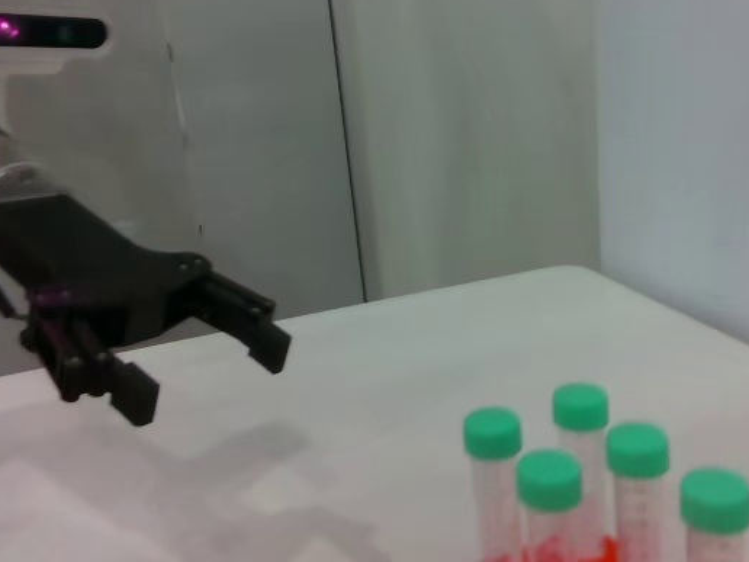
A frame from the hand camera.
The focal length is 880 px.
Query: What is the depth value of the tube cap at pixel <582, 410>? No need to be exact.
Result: 0.32 m
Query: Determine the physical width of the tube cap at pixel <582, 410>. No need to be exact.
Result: 0.02 m
